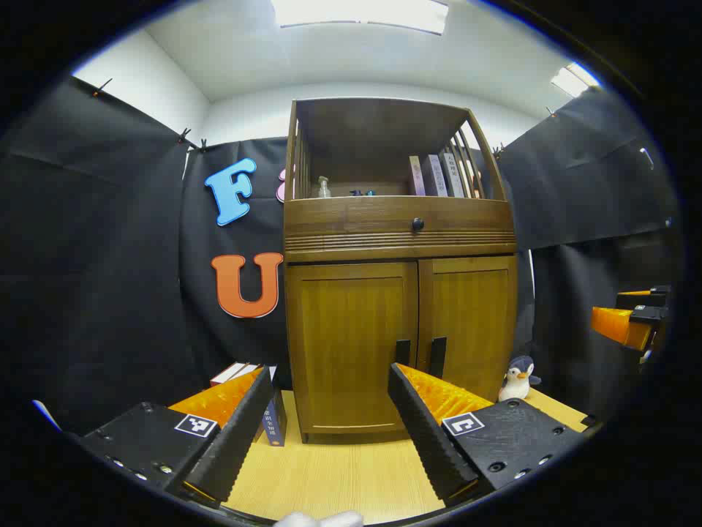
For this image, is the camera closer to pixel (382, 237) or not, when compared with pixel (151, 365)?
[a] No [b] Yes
[b]
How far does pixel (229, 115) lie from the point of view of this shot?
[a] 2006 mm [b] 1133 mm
[b]
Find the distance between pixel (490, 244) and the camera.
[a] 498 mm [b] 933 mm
[a]
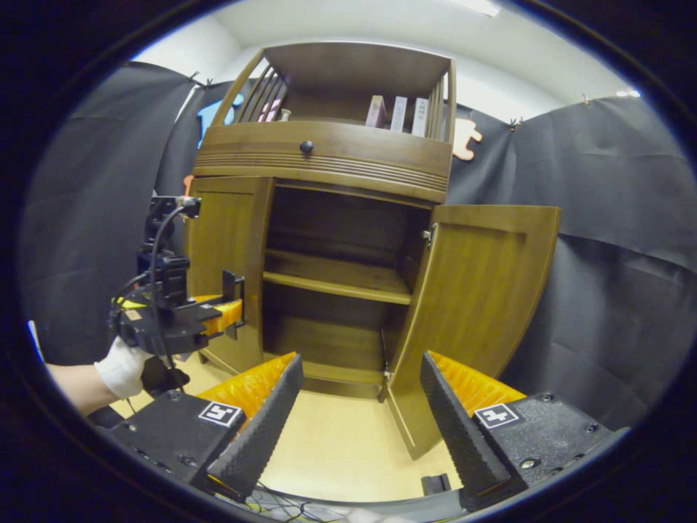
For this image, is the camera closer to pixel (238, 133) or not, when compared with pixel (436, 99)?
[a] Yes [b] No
[a]
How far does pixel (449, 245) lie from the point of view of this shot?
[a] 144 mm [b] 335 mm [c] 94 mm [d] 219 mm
[b]
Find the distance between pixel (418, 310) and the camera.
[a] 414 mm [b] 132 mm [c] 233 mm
[a]
